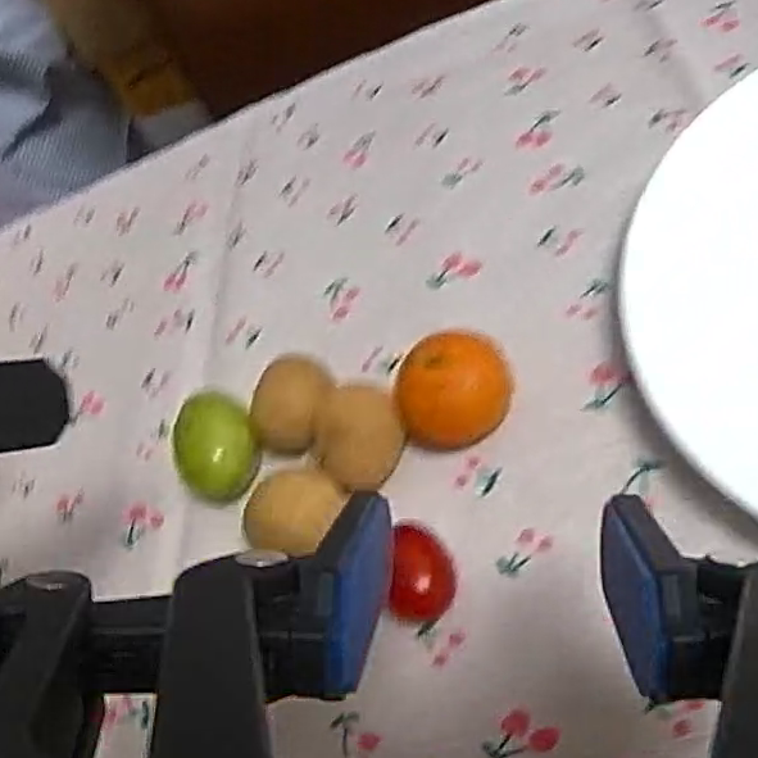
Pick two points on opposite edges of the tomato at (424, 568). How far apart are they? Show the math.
Physical span ~ 2.4 cm
Opposite edges: (419, 625), (428, 530)
Span in pixels = sqrt((428 - 419)**2 + (625 - 530)**2) = 95 px
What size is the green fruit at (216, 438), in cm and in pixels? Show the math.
Physical span ~ 3.4 cm
Opposite edges: (216, 391), (216, 504)
Span in pixels = 504 - 391 = 113 px
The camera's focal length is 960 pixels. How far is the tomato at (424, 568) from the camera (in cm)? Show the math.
Distance = focal length * physical span / span in pixels = 960 * 2.4 / 95 = 24.3 cm
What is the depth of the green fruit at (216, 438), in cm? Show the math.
Distance = focal length * physical span / span in pixels = 960 * 3.4 / 113 = 28.9 cm
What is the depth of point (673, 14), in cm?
36.5
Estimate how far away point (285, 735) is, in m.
0.220
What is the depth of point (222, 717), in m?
0.066
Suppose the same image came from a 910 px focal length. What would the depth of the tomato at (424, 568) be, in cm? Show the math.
Distance = focal length * physical span / span in pixels = 910 * 2.4 / 95 = 23.0 cm
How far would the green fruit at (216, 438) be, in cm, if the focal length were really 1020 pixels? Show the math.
Distance = focal length * physical span / span in pixels = 1020 * 3.4 / 113 = 30.7 cm
